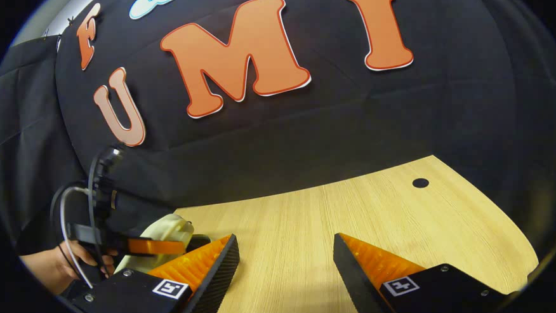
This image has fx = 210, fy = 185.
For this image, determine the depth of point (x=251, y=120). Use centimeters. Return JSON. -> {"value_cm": 54.9}
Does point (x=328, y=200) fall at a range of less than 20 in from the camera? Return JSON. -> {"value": false}
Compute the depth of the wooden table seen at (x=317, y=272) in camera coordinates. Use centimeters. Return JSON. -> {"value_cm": 37.5}
